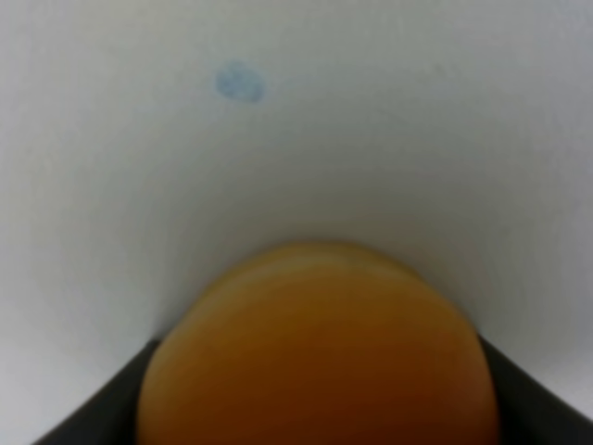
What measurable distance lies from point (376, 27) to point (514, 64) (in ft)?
0.089

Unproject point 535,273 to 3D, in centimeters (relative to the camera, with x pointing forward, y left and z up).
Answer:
(12.3, -5.3, -1.0)

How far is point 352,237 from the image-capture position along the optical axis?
11.9 centimetres

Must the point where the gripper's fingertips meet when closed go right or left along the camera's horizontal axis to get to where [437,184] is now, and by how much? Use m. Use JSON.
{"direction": "right", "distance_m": 0.025}

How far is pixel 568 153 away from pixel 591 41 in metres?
0.021

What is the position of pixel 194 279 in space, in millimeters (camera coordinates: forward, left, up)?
(123, 22, -12)

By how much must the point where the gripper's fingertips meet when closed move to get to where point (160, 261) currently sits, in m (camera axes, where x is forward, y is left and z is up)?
(0.001, 0.034, 0.023)

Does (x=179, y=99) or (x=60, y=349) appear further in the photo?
(x=60, y=349)

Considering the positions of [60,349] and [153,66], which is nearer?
[153,66]

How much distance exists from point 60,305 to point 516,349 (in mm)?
104

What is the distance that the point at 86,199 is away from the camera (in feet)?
0.377

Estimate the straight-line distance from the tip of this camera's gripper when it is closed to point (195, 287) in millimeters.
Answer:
32

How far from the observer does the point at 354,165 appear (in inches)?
4.44

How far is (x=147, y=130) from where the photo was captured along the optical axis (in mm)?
109

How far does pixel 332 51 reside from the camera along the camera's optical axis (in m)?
0.104

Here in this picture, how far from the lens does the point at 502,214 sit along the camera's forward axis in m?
0.117

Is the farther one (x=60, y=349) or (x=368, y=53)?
(x=60, y=349)

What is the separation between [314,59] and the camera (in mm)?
104

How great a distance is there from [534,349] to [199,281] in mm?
70

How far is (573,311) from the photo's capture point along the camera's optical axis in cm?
12.7

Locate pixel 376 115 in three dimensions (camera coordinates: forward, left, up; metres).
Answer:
(0.109, -0.016, 0.022)

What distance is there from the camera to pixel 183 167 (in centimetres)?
11.2

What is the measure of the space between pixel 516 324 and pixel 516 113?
4.9cm
